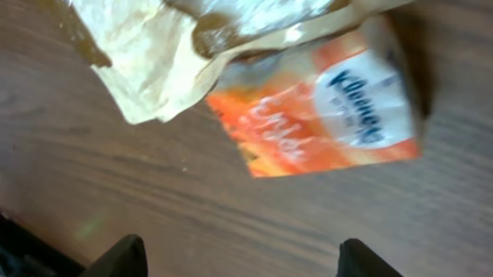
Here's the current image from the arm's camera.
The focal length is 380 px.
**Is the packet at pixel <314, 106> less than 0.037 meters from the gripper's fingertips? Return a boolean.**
false

